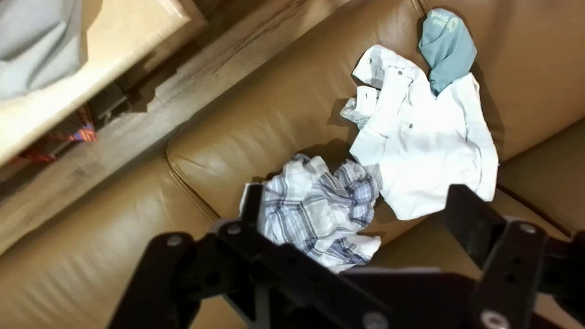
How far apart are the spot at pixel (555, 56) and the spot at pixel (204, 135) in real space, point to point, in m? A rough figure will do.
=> Approx. 0.74 metres
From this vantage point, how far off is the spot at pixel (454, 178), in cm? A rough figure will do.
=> Approx. 66 centimetres
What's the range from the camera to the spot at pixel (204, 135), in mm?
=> Approx. 677 millimetres
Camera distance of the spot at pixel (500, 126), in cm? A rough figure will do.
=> Approx. 76 centimetres
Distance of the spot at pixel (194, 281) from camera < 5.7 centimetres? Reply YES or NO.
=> NO
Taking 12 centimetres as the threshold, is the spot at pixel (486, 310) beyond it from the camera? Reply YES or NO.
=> NO
